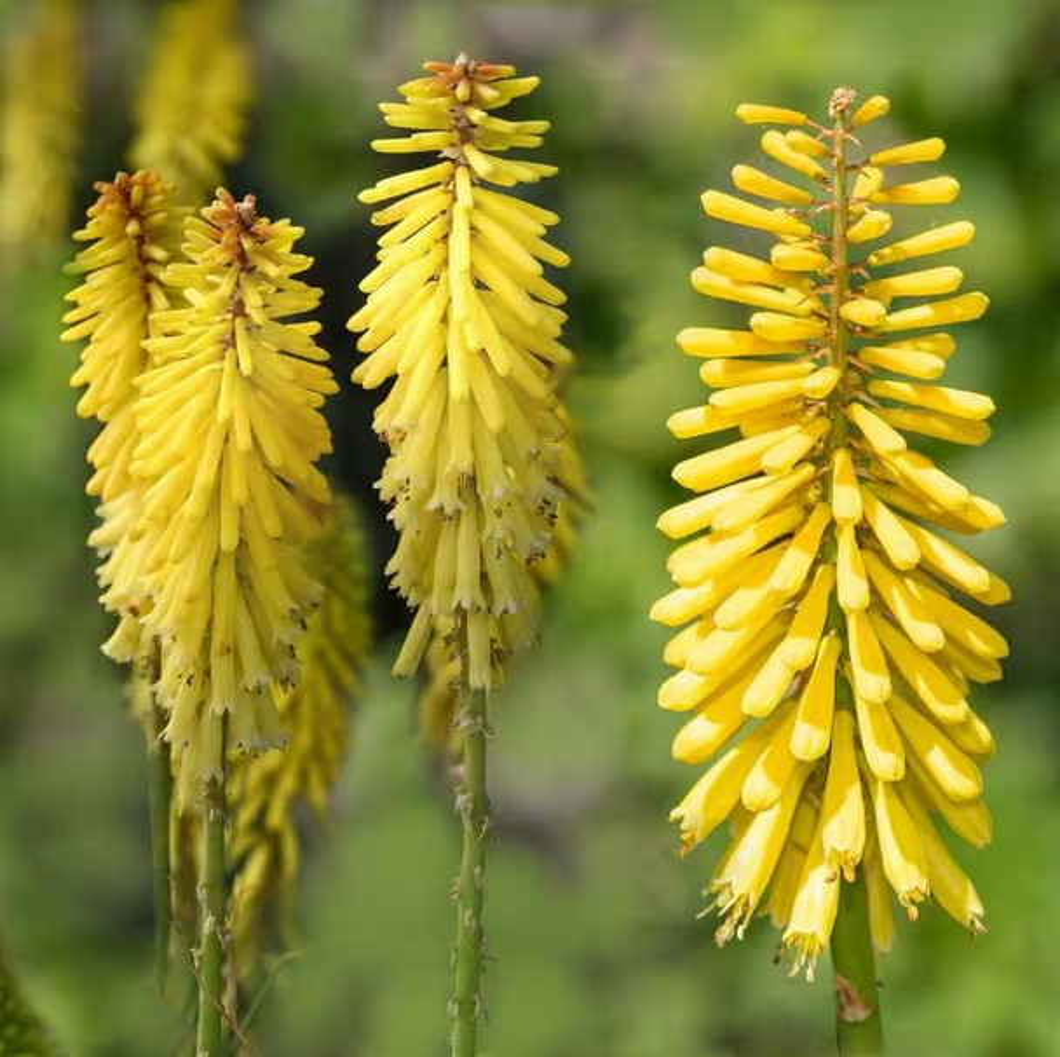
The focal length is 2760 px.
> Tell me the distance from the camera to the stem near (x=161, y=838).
668 mm
